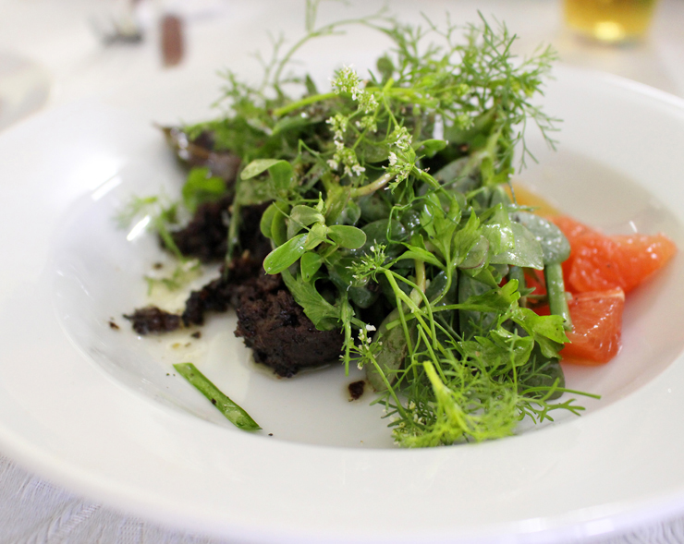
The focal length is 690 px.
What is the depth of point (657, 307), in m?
0.204
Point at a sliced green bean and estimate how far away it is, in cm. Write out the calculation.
Position in the image: (216, 397)
Edge pixels: (177, 364), (258, 429)
Apparent span = sqrt((258 - 177)^2 + (429 - 364)^2) = 104 px
Real span ≈ 3.0 cm
Distance from the camera = focal length * real span / apparent span = 690 * 3.0 / 104 = 19.9 cm
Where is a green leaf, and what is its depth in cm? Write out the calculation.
Position in the image: (312, 303)
Edge pixels: (282, 272), (336, 327)
Apparent span = sqrt((336 - 282)^2 + (327 - 272)^2) = 77 px
Real span ≈ 2.1 cm
Distance from the camera = focal length * real span / apparent span = 690 * 2.1 / 77 = 18.8 cm
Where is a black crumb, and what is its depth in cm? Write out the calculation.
Position in the image: (153, 320)
Edge pixels: (124, 316), (179, 322)
Apparent span = sqrt((179 - 124)^2 + (322 - 316)^2) = 55 px
Real span ≈ 1.8 cm
Distance from the camera = focal length * real span / apparent span = 690 * 1.8 / 55 = 22.6 cm
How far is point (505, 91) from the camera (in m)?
0.210
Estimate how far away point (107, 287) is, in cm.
23.0
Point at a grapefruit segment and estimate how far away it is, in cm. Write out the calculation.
Position in the image: (610, 258)
Edge pixels: (570, 256), (671, 258)
Apparent span = sqrt((671 - 570)^2 + (258 - 256)^2) = 101 px
Real span ≈ 3.1 cm
Distance from the camera = focal length * real span / apparent span = 690 * 3.1 / 101 = 21.2 cm
